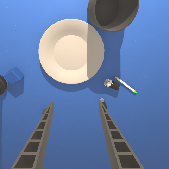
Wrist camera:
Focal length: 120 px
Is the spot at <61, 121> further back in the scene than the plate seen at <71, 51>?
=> Yes.
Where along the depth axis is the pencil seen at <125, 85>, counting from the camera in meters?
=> 0.462
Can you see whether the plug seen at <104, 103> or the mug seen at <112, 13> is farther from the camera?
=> plug
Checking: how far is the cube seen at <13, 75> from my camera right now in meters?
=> 0.370
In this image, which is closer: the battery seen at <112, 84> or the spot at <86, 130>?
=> battery seen at <112, 84>
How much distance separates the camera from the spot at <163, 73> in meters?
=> 0.462
